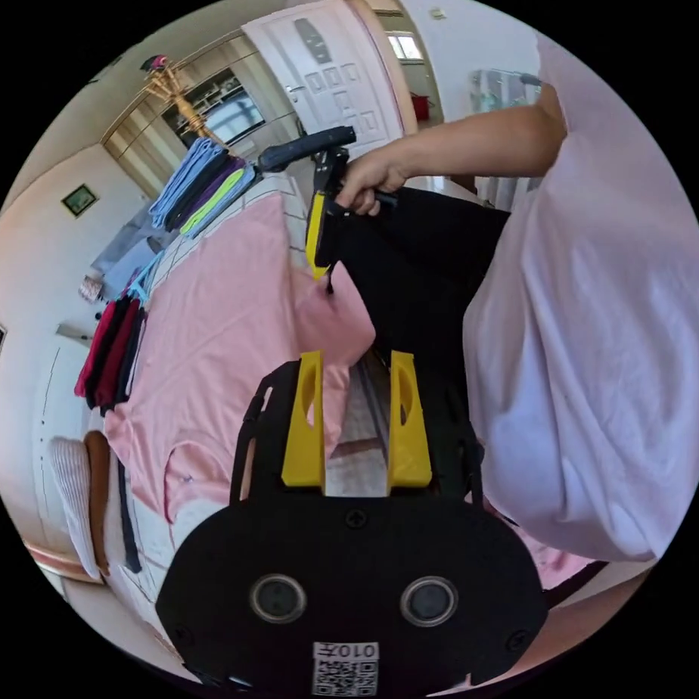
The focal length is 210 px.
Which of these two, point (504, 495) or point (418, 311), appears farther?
point (418, 311)

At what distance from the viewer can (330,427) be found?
247 millimetres

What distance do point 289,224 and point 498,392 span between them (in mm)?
670

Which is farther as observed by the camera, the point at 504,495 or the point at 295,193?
the point at 295,193

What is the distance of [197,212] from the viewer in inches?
30.54

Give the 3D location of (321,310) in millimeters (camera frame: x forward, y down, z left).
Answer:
(358, -66, 47)

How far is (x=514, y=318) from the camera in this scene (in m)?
0.173

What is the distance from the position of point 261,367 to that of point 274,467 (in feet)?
0.899

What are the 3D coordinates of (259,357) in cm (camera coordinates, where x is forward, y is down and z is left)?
(32.3, 1.2, 14.3)

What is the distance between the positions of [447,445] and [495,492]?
0.215 metres

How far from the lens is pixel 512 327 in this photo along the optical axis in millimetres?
173

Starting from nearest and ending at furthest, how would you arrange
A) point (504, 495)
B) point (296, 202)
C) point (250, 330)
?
point (504, 495)
point (250, 330)
point (296, 202)

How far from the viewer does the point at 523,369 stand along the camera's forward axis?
15.3 cm

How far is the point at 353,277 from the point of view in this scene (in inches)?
16.25

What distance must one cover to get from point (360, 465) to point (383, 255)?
0.379 meters

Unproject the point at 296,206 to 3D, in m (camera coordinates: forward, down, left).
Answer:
(0.698, -0.547, 0.201)

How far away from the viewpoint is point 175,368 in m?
0.404

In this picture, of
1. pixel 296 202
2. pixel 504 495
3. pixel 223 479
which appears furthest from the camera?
pixel 296 202

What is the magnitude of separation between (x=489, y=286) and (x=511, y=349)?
0.094 m

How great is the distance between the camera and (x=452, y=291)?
0.332 m

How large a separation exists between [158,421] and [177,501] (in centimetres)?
20.1

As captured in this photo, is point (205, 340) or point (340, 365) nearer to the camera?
point (340, 365)

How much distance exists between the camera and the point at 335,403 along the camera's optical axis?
26.0 cm
